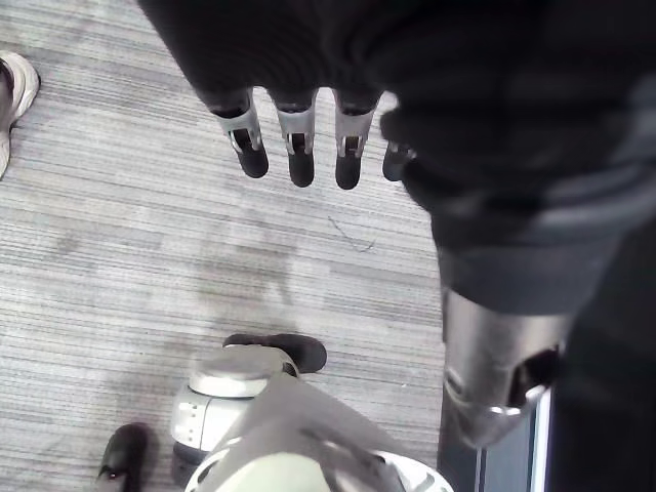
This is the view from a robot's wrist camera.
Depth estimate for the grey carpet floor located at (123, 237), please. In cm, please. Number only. 53.7
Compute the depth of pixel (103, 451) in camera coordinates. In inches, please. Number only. 19.7
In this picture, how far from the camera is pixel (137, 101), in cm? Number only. 56.8
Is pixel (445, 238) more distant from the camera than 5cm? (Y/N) Y
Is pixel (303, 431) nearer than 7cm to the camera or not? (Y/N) N
